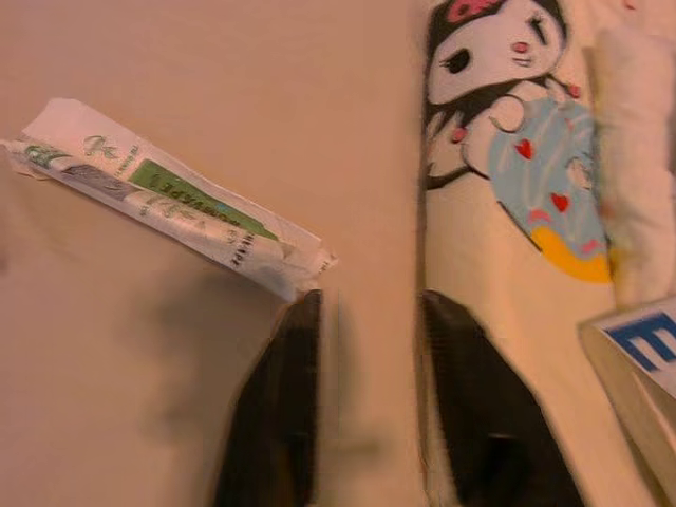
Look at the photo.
What distance is point <249, 162> from the camera at? Answer in centimeters. Leave out the unit.
23.3
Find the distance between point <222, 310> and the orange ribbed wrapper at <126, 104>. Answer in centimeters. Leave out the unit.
Not in frame.
Using depth, how far is point <370, 339> from point <112, 450>? Answer in centimeters. Leave out the unit.
12.3
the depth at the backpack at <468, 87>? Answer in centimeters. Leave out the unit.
Not in frame.
Give a pixel on the wrapper, and its distance along the optical axis in centimeters.
<170, 201>, 19.8cm
